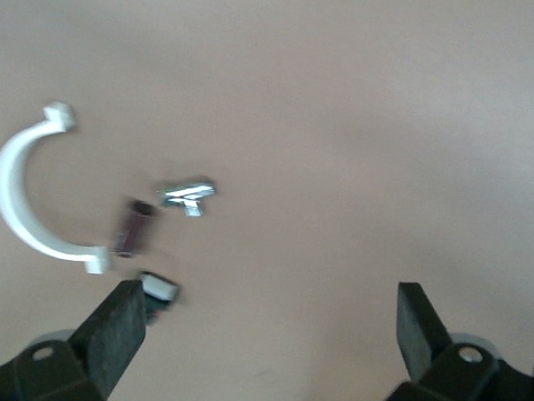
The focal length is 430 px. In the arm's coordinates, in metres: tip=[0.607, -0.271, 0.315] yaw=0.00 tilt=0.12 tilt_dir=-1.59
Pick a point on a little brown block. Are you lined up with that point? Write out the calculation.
Little brown block: at (137, 226)
Where the gripper would land: (288, 138)
Error right in the image: about -0.173 m
Error up in the image: about -0.092 m
Image right, in the arm's axes = (cos(yaw), sin(yaw)) = (cos(0.00), sin(0.00)) = (1.000, 0.000)
Image up, in the arm's axes = (-sin(yaw), cos(yaw)) = (0.000, 1.000)
Move = error right * image right + error up * image up = -0.173 * (1.000, 0.000) + (-0.092) * (0.000, 1.000) = (-0.173, -0.092) m
New position = tip + move = (0.607, -0.271) + (-0.173, -0.092) = (0.434, -0.363) m
Length of the move = sqrt((-0.173)^2 + (-0.092)^2) = 0.196 m
Lined up (within 0.02 m)? 0.196 >= 0.02, so no
